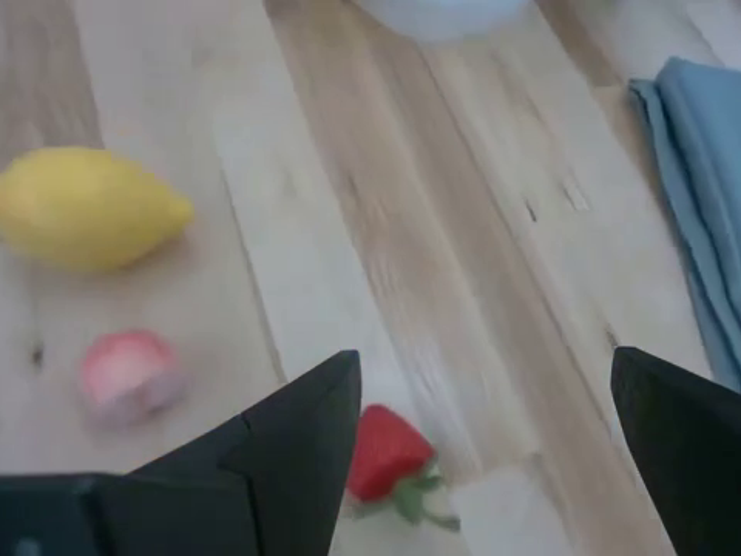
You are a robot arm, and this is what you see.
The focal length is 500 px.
Input: Right or left: which direction should I push the lemon at <77, 209> to close its gap with the photo's centre line?
Output: right
Input: After a 90-degree counterclockwise rotation of the image, is the lemon at <77, 209> positioned below or above the strawberry at <389, 454>?
Output: below
